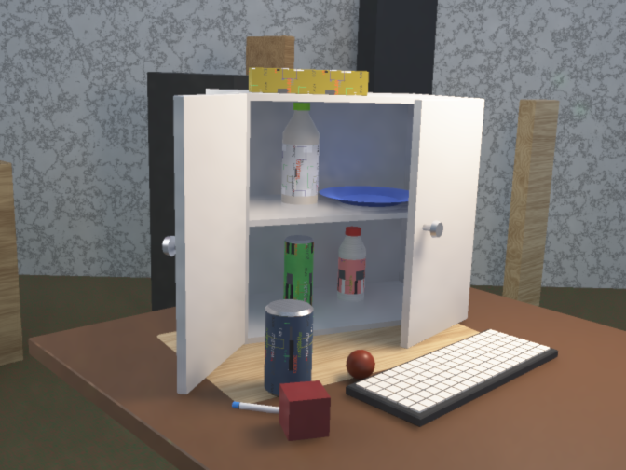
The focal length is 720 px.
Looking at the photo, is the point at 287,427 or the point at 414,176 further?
the point at 414,176

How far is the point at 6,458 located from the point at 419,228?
1.53 metres

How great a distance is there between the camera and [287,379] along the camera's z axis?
97.8 cm

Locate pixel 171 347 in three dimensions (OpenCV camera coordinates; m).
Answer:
(-0.225, 0.179, 1.159)

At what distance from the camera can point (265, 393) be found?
1.00 metres

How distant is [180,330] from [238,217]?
8.50 inches

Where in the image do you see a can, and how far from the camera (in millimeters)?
(298, 268), 1288 millimeters

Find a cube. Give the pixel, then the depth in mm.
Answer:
[305, 410], 870 mm

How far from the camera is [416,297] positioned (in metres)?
1.17

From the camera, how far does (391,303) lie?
54.31 inches

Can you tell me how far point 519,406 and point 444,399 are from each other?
0.11m

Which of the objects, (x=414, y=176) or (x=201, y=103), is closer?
(x=201, y=103)

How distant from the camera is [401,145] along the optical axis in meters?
1.47

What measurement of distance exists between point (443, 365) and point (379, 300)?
337mm

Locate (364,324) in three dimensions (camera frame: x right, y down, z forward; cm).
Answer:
(9.0, 15.7, 126.1)

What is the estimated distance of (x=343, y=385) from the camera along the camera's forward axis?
3.389 ft

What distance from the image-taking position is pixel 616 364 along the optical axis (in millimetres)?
1137

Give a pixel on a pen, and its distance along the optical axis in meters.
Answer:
(255, 407), 0.944 meters

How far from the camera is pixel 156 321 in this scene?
1279mm

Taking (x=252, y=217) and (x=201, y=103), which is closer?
(x=201, y=103)

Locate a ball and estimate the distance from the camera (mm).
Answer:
(360,364), 1033 mm
